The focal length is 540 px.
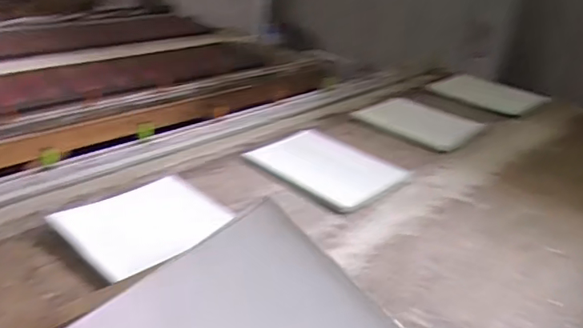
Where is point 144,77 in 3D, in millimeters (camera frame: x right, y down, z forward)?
(-466, -275, 1704)

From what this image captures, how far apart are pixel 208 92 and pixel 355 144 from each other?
54.3 centimetres

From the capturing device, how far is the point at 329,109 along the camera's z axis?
53.61 inches

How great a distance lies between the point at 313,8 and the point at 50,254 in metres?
2.063

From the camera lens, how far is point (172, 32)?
2457mm

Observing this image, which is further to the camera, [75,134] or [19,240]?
[75,134]

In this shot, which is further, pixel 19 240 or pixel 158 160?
pixel 158 160

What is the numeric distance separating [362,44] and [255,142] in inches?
43.15

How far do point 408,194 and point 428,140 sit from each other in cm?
28.1

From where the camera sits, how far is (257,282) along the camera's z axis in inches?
15.88

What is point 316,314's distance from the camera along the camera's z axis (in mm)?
400

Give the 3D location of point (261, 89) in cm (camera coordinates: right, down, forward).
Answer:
(-8.9, -22.3, 159.8)

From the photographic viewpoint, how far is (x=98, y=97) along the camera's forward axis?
4.442 ft

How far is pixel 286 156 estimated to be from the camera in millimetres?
1108

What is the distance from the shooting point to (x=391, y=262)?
2.661 ft

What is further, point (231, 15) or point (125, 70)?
point (231, 15)

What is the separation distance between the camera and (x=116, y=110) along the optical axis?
136.7cm

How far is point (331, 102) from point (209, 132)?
39.8 cm

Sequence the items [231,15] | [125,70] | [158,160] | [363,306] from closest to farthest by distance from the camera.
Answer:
[363,306] → [158,160] → [125,70] → [231,15]

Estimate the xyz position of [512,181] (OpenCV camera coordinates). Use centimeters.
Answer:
(42.0, 3.3, 101.9)

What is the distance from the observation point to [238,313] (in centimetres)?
39.3

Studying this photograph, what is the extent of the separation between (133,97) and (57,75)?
30.8cm

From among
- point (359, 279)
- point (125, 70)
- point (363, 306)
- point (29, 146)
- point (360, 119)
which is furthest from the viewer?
point (125, 70)
